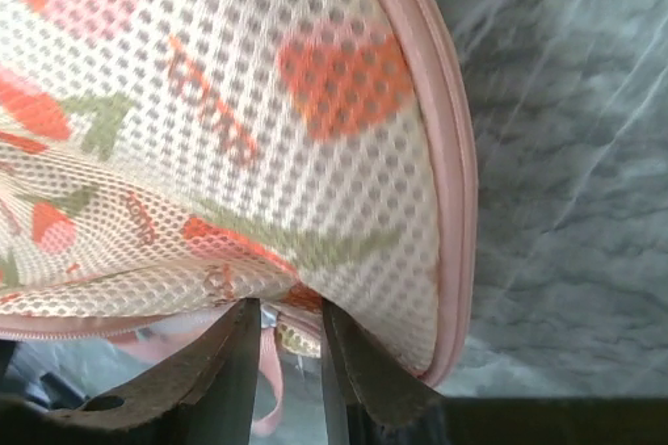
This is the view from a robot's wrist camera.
(1) The bag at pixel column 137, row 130: how far in front of the fingers, along the direction the hand points in inches?
Solution: 0.3 inches
(2) With a tolerance of 2 inches, is the gripper pointed at the bag?
Solution: nope
